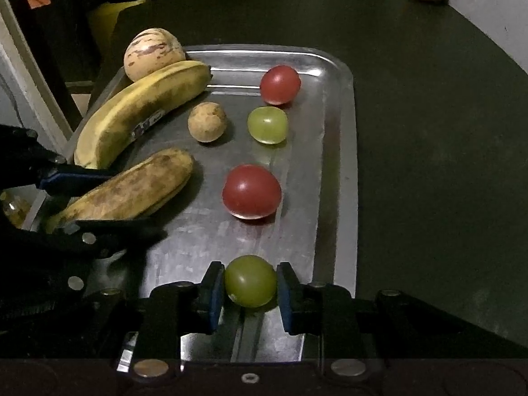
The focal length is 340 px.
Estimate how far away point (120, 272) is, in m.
0.184
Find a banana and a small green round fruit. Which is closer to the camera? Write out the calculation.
Banana: pixel (137, 106), depth ≈ 22.5 cm
Small green round fruit: pixel (250, 278), depth ≈ 13.6 cm
Compare the depths: 13.6 < 22.5
Answer: small green round fruit
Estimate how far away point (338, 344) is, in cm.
6.7
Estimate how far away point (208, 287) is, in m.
0.112
